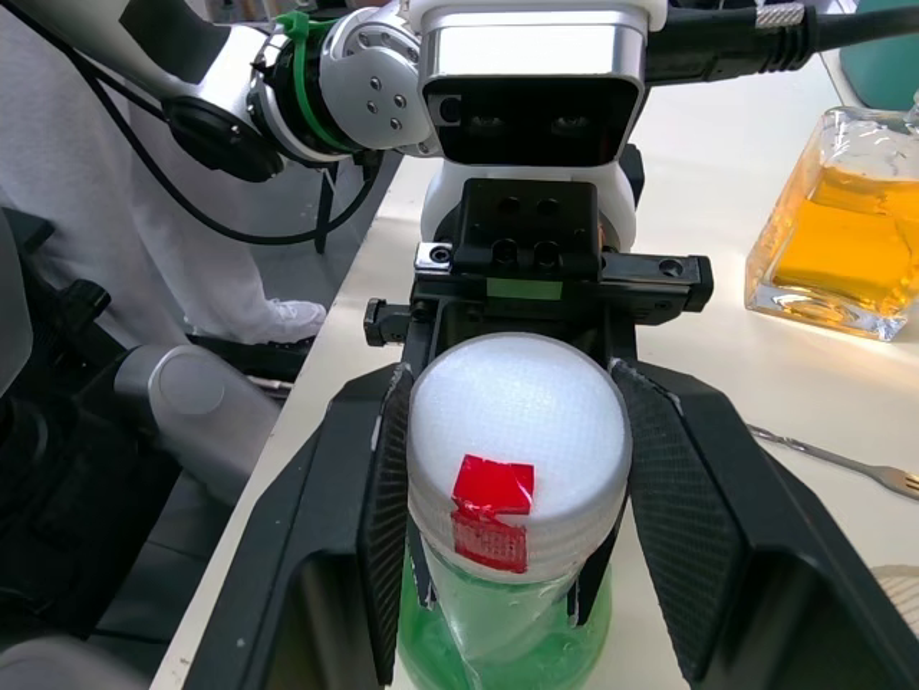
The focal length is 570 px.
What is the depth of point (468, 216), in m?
0.14
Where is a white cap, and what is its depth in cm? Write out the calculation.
Position in the image: (519, 398)
Edges: (519, 334), (519, 581)
Apparent span = 581 - 334 = 247 px
Real span ~ 4.2 cm
Depth = focal length * real span / apparent span = 570 * 4.2 / 247 = 9.7 cm
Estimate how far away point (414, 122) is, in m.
0.24
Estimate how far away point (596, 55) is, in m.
0.10
